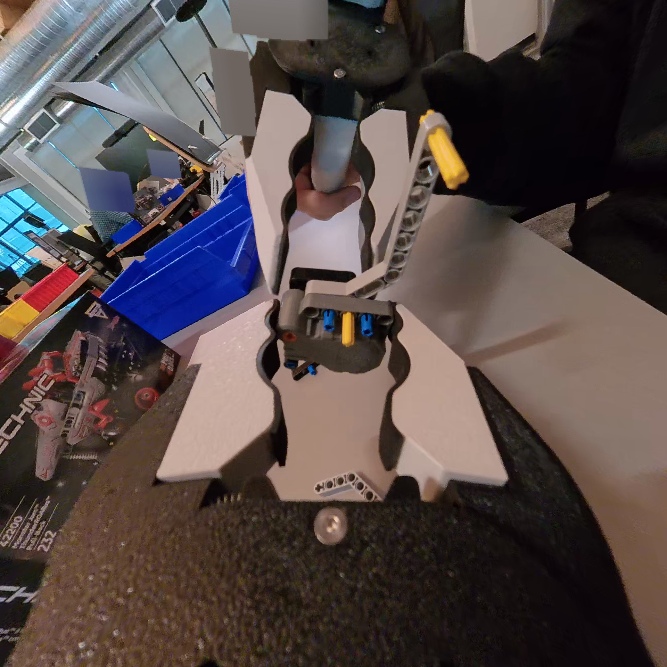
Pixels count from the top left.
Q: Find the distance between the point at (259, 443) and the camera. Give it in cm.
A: Depth: 6.9cm.
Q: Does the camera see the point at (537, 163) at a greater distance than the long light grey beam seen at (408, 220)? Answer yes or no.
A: Yes.
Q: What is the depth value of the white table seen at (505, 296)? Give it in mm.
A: 215mm or so.
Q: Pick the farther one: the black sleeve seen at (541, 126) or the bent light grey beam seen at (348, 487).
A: The black sleeve is further away.
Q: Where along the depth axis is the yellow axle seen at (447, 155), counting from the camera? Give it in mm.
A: About 71mm.
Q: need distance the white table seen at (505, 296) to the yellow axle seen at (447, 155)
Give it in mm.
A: It comes to 179mm.
